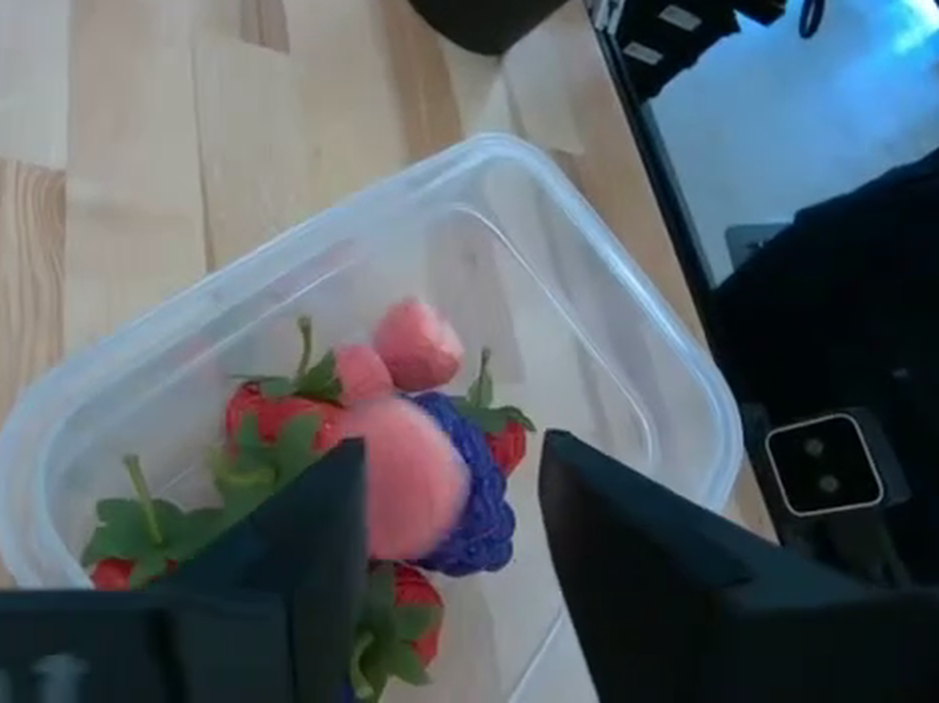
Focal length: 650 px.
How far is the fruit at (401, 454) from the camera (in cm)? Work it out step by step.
True span: about 4.0 cm
Edges: (387, 400), (428, 550)
Span in pixels = sqrt((428 - 387)^2 + (550 - 400)^2) = 156 px
Distance = focal length * true span / span in pixels = 650 * 4.0 / 156 = 16.7 cm
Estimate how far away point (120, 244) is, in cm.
20.9
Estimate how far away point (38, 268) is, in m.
0.194
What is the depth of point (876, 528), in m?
0.293
